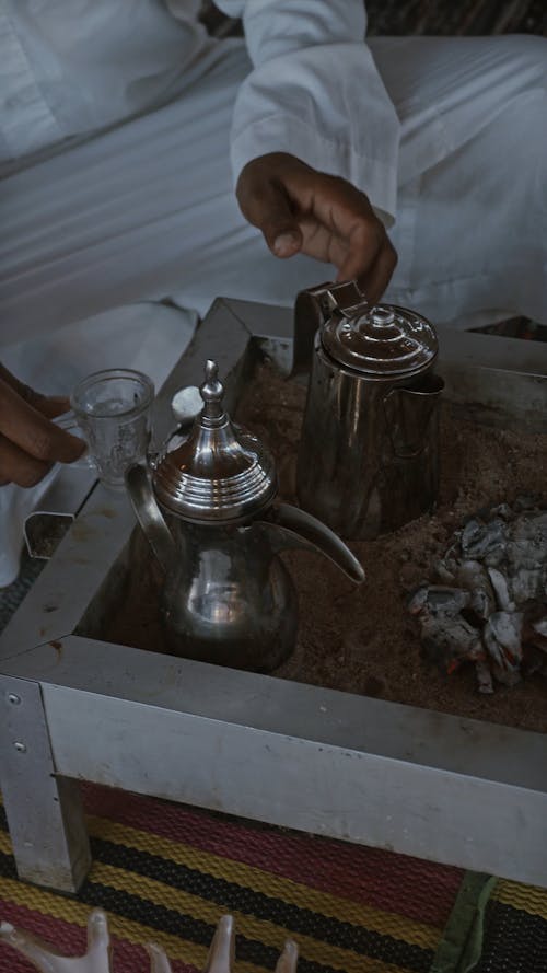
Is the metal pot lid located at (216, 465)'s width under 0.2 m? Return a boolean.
true

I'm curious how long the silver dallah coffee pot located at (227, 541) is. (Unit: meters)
0.21 m

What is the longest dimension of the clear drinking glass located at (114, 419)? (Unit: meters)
0.09 m

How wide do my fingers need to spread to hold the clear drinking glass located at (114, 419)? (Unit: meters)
0.06 m

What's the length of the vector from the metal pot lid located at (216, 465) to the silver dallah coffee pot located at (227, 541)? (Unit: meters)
0.06 m

